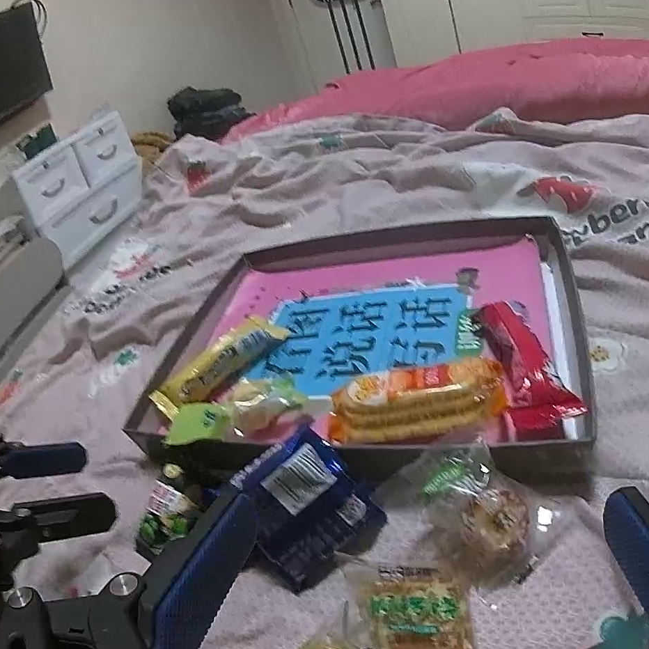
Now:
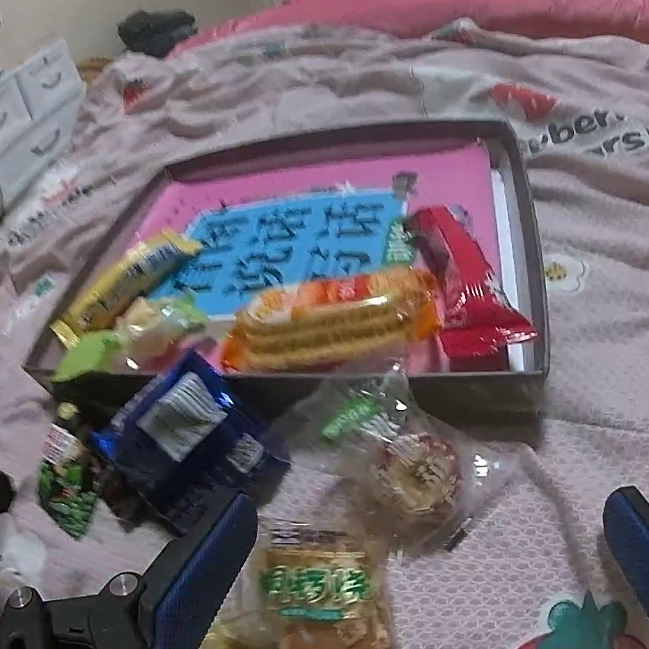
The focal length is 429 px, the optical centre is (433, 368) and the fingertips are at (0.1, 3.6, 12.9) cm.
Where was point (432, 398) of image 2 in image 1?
[505, 463]
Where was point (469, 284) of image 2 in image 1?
[531, 370]
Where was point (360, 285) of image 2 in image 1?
[442, 373]
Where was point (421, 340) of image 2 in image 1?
[494, 417]
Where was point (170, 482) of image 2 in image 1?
[284, 532]
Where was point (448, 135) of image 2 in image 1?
[501, 231]
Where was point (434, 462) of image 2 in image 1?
[510, 511]
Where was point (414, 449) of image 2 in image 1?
[495, 501]
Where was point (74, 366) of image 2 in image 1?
[188, 433]
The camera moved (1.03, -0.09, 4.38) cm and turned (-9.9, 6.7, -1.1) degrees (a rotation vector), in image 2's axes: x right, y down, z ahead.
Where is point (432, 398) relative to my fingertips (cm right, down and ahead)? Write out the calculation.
Match in image 1: (505, 463)
Lens distortion: too large to triangulate
Depth by eye ≈ 16.2 cm
Right of the camera = (x - centre x) × depth / focal length = (432 - 433) × 16.2 / 429 = 0.0 cm
Down from the camera = (y - centre y) × depth / focal length = (398 - 368) × 16.2 / 429 = 1.1 cm
Offset = (right, down, depth) - fingertips = (0.0, 1.1, 16.2) - (0.1, 3.6, 12.9) = (-0.1, -2.5, 3.3) cm
Between the fingers? no
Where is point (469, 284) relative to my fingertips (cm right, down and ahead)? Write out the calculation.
Match in image 1: (531, 370)
Lens distortion: too large to triangulate
Depth by eye ≈ 17.4 cm
Right of the camera = (x - centre x) × depth / focal length = (469 - 433) × 17.4 / 429 = 1.5 cm
Down from the camera = (y - centre y) × depth / focal length = (284 - 368) × 17.4 / 429 = -3.4 cm
Offset = (right, down, depth) - fingertips = (1.5, -3.4, 17.4) - (0.1, 3.6, 12.9) = (1.4, -7.0, 4.5) cm
Between the fingers? no
